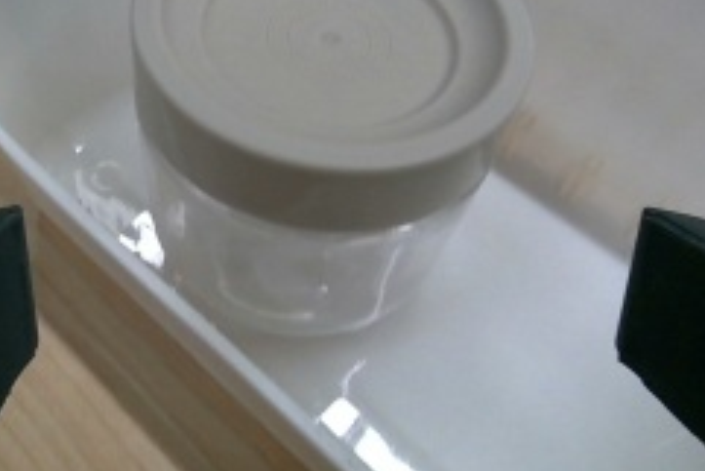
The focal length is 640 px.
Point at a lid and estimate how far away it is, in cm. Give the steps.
Position in the image: (332, 33)
Endpoints: (138, 67), (528, 67)
Size in the image = 528 - 138 = 390 px
Real size: about 7.2 cm
Depth = focal length * real size / size in the image = 640 * 7.2 / 390 = 11.8 cm
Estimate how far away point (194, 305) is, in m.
0.18
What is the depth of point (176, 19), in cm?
12.5
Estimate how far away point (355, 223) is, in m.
0.12
